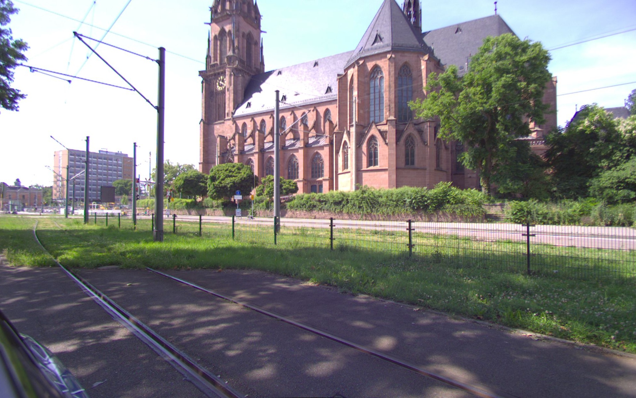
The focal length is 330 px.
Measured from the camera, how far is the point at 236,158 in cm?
6497

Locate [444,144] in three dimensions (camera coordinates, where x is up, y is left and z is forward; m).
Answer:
(6.73, -17.06, 43.08)

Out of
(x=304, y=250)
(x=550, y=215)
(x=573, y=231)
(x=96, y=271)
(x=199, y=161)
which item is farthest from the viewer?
(x=199, y=161)

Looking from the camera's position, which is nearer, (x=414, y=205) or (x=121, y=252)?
(x=121, y=252)

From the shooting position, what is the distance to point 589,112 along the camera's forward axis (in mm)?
26273

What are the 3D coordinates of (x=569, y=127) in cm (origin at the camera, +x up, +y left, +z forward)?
(584, -2181, 2808)

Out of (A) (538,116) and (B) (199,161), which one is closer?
(A) (538,116)

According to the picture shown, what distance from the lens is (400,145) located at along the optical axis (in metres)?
40.1

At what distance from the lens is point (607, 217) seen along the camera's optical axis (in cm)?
2376

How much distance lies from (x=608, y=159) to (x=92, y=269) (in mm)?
35045

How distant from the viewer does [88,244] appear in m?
12.8

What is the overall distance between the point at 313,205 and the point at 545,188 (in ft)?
75.9

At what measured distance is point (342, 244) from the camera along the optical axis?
1216 cm

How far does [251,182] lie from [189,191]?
13.0m

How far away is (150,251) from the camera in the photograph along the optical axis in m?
10.4

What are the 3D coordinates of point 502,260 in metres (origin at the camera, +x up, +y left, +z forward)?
(-1.55, -4.77, 8.35)

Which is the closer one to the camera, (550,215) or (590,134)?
(550,215)

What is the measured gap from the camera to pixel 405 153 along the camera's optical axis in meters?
40.6

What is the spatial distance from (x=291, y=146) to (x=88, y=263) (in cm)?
5468

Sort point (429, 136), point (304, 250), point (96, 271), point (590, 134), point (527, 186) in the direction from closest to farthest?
1. point (96, 271)
2. point (304, 250)
3. point (590, 134)
4. point (527, 186)
5. point (429, 136)

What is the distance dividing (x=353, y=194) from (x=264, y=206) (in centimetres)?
1483

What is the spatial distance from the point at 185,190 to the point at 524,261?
5442cm

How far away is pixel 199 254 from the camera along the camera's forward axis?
31.0ft
